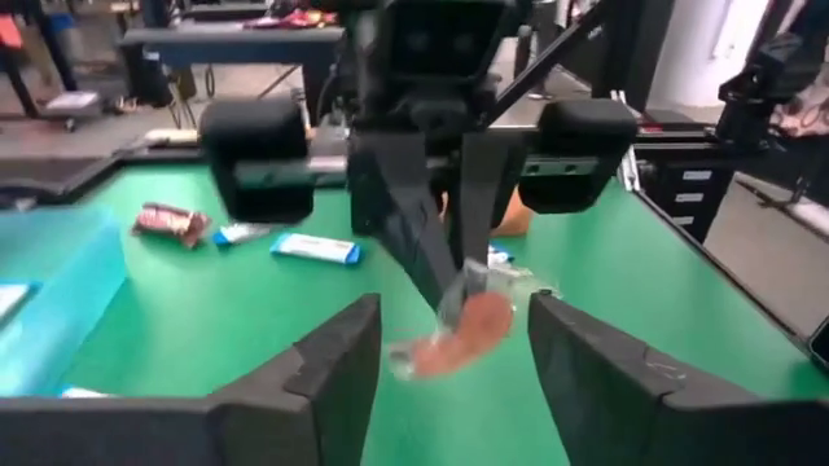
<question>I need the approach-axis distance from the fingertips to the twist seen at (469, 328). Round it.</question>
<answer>0.02 m</answer>
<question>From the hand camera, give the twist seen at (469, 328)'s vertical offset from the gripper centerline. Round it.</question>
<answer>Down: 0.02 m</answer>
